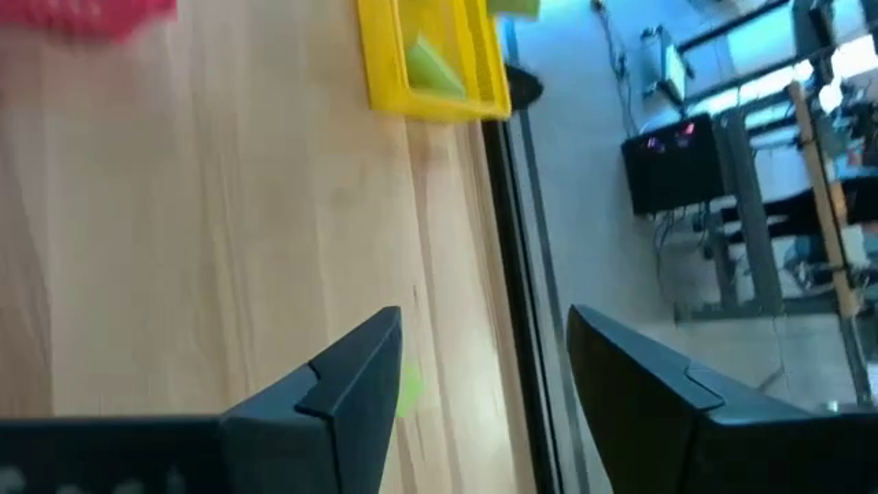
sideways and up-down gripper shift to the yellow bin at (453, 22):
Left 0.6cm and up 10.6cm.
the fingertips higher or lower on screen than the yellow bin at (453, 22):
Lower.
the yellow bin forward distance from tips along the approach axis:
35.3cm.
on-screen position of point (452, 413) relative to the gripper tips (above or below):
Below.
